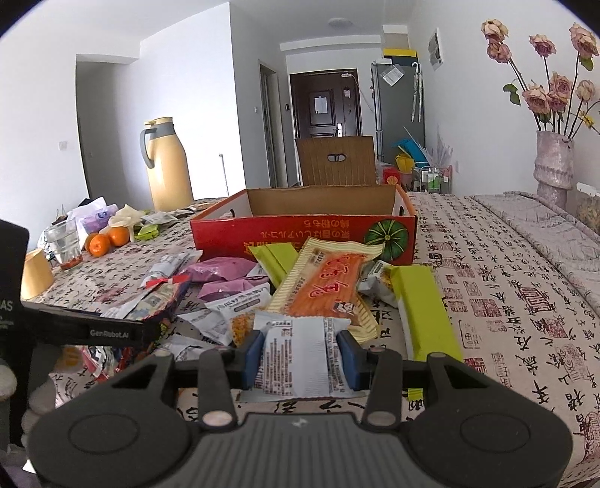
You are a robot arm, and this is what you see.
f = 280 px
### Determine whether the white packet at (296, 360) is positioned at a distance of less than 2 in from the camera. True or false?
false

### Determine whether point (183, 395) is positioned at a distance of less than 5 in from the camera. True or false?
false

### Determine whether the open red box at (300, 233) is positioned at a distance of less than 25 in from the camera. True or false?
true

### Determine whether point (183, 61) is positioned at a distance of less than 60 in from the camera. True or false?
false

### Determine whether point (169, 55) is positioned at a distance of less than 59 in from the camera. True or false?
false

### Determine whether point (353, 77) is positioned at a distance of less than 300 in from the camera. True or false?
true

